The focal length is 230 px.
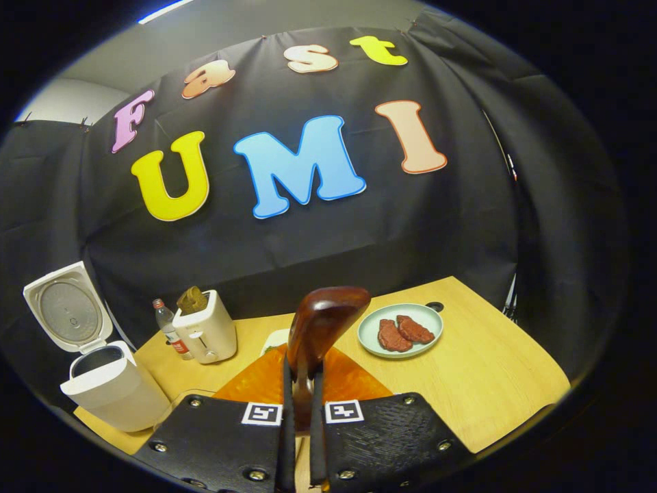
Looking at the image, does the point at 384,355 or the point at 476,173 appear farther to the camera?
the point at 476,173

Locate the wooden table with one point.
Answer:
[497, 383]

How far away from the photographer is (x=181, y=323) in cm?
41.6

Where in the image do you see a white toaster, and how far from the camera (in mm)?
[207, 332], 436 mm

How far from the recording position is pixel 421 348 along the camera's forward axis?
0.366m

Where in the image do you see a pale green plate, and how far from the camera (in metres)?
[428,335], 0.398 metres

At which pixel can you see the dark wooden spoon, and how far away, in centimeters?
(327,318), 8.5 centimeters

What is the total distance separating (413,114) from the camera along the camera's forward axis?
57.5 cm

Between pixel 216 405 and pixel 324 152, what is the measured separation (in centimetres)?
66.3

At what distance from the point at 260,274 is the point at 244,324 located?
206 mm

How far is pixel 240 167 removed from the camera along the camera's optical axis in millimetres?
595

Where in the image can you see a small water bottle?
(169,332)

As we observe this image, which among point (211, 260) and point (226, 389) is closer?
point (226, 389)

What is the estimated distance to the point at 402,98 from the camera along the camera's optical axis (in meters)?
0.564

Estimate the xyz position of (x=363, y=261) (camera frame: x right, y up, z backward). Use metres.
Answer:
(0.107, -0.052, -0.657)

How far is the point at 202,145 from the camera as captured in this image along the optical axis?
1.880 feet

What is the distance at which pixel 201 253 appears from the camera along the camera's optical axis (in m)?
0.640

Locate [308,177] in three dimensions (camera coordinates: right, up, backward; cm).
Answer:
(-5.4, 22.5, -60.9)

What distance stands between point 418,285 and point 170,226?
2.847 feet

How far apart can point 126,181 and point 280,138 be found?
2.148 feet

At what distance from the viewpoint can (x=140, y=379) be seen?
8.43 inches

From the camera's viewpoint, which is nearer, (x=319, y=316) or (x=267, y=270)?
(x=319, y=316)

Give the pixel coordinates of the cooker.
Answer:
[111, 387]
